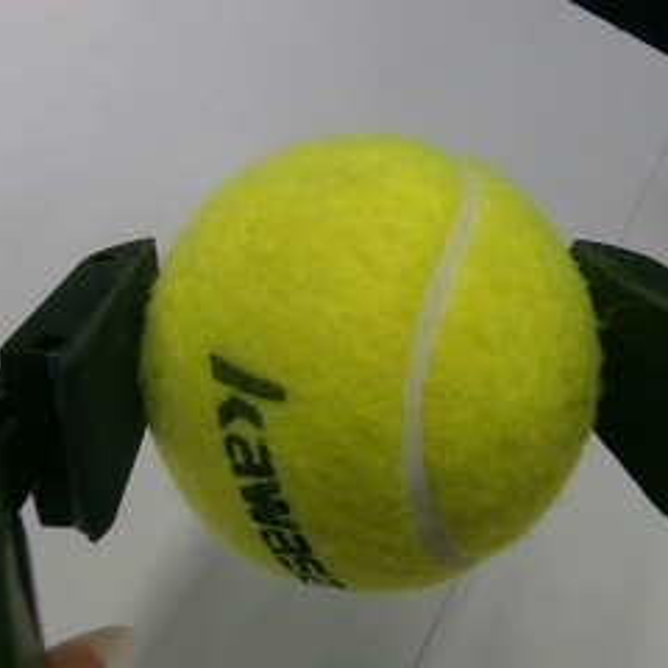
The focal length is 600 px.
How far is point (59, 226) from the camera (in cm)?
19.6
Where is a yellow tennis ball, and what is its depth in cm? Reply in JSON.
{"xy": [374, 354], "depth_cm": 6.9}
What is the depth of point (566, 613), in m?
0.167
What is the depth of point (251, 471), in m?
0.078
